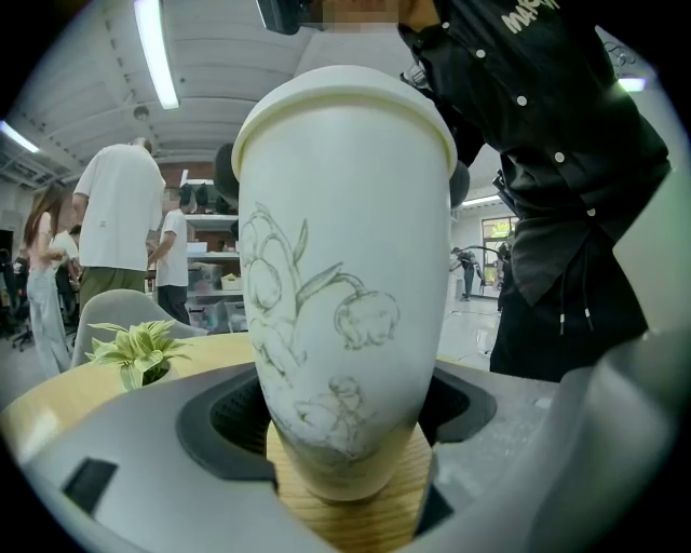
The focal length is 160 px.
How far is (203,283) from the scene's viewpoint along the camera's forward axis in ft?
4.778

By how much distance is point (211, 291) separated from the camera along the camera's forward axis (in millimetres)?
1514

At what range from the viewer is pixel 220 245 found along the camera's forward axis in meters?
1.879

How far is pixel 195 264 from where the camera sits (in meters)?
1.403

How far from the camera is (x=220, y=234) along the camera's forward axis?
1.973 m

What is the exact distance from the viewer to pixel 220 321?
5.248ft
